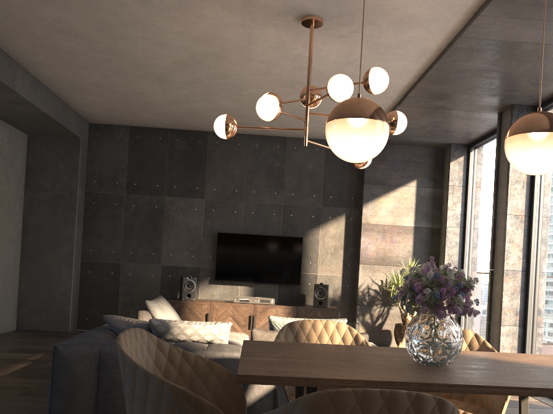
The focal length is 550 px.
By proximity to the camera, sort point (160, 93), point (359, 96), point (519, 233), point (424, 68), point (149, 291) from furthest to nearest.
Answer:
point (149, 291), point (160, 93), point (519, 233), point (424, 68), point (359, 96)

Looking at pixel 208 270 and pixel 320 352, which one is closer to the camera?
pixel 320 352

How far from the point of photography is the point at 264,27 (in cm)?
467

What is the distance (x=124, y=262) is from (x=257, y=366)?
6699mm

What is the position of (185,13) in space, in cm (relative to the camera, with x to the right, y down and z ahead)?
(-72, -152, 453)

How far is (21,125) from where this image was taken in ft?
24.3

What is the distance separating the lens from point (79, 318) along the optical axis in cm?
800

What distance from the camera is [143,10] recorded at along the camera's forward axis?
4.52m

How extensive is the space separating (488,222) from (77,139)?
227 inches

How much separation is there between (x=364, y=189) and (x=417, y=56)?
3.30 meters

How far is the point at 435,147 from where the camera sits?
27.0 ft

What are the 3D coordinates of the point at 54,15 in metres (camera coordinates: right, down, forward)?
(-1.81, -1.56, 4.72)

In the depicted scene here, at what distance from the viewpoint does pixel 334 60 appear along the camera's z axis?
17.3ft

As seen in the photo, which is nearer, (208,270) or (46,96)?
(46,96)

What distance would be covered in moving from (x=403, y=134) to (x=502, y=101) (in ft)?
5.92

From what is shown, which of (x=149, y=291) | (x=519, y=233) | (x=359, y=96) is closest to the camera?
(x=359, y=96)

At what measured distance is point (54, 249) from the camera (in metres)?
7.81

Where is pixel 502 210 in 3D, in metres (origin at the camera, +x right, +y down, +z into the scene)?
(2.53, 0.04, 6.09)

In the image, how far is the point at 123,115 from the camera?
25.5 ft

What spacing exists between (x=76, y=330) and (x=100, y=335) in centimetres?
489

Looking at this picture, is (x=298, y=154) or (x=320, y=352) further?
(x=298, y=154)

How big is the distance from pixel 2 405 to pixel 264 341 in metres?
2.53

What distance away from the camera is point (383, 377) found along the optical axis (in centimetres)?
170
